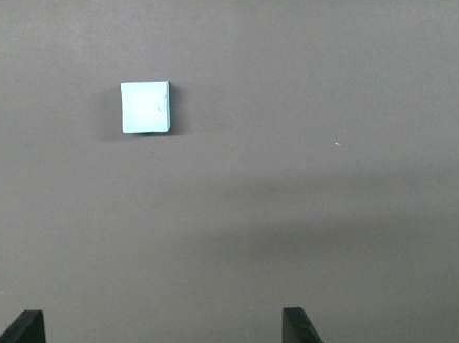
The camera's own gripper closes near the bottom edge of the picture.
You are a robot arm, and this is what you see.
Operator: Is the light blue block at a distance of less than 60 cm from the tips of the gripper fingers?
Robot: Yep.
